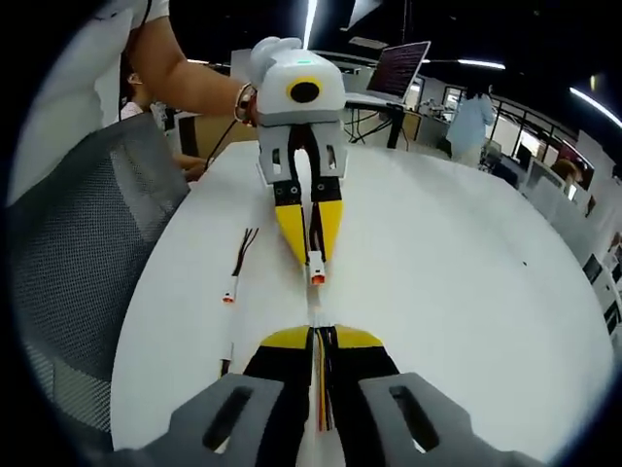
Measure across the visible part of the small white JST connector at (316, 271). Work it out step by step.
Real size ≈ 2.7 cm
Opposite edges: (314, 251), (318, 284)
Size in pixels = √((318 - 314)² + (284 - 251)²) = 33 px
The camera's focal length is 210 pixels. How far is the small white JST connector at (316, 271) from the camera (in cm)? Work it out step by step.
Distance from the camera = focal length × real size / size in pixels = 210 × 2.7 / 33 = 17.2 cm
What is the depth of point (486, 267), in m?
0.222
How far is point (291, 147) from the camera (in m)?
0.177
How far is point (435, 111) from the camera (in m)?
3.632
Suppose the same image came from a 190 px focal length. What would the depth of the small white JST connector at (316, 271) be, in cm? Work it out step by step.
Distance from the camera = focal length × real size / size in pixels = 190 × 2.7 / 33 = 15.5 cm
